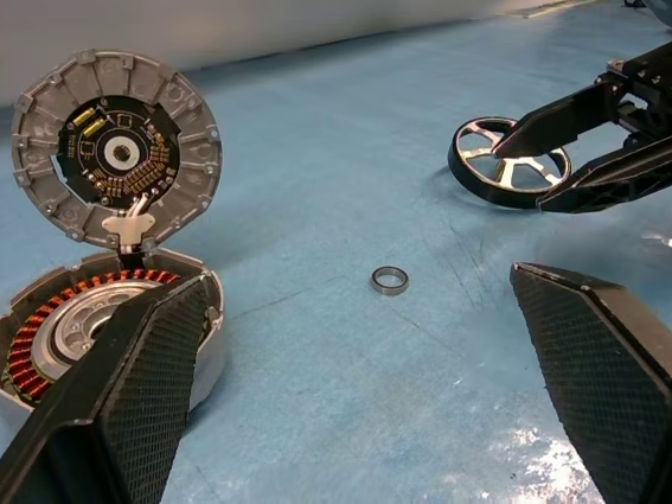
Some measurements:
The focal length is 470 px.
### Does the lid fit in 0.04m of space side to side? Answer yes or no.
no

